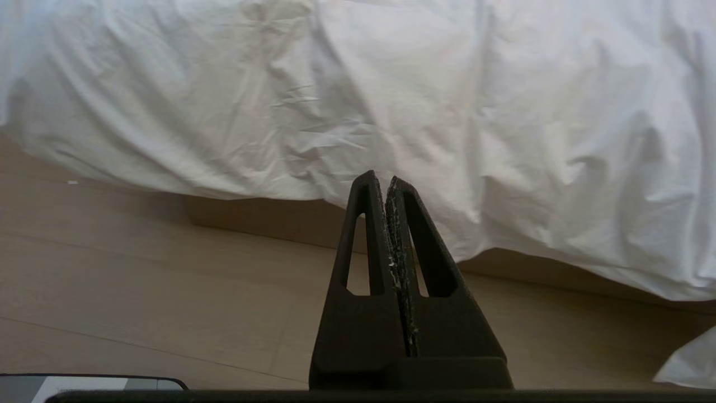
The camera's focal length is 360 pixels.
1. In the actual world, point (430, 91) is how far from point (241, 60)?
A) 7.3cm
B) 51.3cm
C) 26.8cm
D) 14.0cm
C)
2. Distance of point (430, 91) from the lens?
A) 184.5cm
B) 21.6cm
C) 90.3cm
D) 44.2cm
D)
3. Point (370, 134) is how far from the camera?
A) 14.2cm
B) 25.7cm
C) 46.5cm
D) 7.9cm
C)
